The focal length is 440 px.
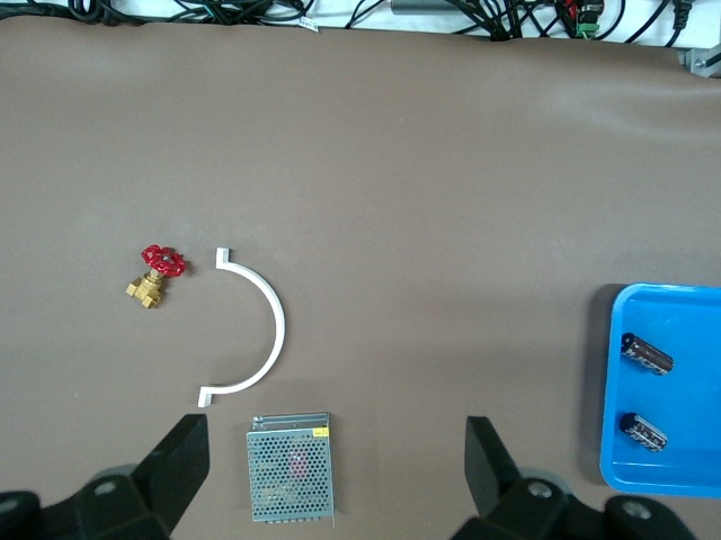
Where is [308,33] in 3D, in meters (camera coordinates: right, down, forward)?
(-0.071, -0.308, 0.553)

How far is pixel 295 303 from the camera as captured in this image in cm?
55.7

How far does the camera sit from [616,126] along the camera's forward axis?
566 mm

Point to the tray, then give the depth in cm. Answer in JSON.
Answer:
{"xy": [686, 387], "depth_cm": 56.9}

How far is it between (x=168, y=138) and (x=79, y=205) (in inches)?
5.52

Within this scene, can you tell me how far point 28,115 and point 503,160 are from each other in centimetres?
60.3

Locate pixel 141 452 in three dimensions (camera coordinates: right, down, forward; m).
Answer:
(-0.285, 0.228, 0.553)

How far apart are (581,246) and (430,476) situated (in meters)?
0.358

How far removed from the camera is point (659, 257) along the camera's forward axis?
570mm

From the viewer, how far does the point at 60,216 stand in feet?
1.793

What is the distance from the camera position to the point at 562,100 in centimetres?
56.4

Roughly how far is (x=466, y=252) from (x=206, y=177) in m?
0.345

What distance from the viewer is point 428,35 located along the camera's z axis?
0.558 metres

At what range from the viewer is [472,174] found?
0.561m

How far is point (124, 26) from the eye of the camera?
546 millimetres
